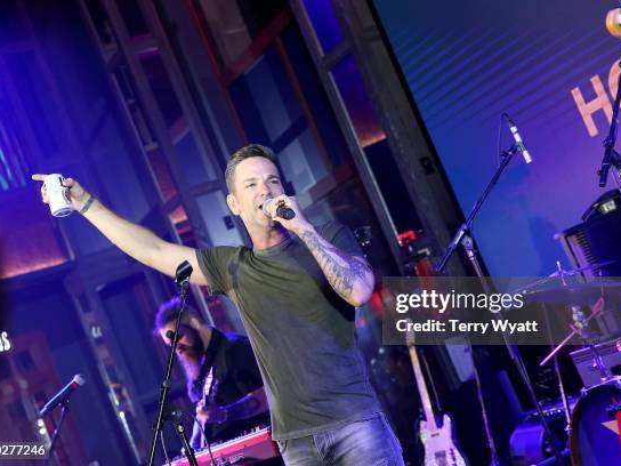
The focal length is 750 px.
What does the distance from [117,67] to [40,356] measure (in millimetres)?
3503

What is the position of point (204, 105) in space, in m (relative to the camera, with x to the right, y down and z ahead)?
(-1.07, -1.30, 7.61)

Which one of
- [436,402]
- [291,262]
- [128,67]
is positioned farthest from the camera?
[128,67]

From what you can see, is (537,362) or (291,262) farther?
(537,362)

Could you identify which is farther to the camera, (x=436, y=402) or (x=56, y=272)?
(x=56, y=272)

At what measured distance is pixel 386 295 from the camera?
613cm

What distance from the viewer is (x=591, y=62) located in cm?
445

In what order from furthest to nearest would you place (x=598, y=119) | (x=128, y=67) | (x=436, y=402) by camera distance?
(x=128, y=67)
(x=436, y=402)
(x=598, y=119)

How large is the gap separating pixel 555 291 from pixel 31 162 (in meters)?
7.22

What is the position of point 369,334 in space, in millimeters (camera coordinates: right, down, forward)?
(495, 850, 6280)

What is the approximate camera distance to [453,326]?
5324 millimetres

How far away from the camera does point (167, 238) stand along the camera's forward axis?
8.67m

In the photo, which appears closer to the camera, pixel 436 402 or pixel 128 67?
pixel 436 402

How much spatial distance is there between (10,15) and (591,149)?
26.0 feet

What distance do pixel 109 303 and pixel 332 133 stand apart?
4.34 m

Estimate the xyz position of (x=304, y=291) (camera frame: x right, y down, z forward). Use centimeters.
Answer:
(-2, 19, 240)

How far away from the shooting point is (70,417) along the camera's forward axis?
29.2ft

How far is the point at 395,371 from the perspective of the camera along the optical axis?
19.9 ft

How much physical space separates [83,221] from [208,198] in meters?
2.50

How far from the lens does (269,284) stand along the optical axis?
8.05 ft

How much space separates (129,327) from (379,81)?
17.2 feet

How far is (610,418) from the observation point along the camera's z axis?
376 cm

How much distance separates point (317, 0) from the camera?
618 cm
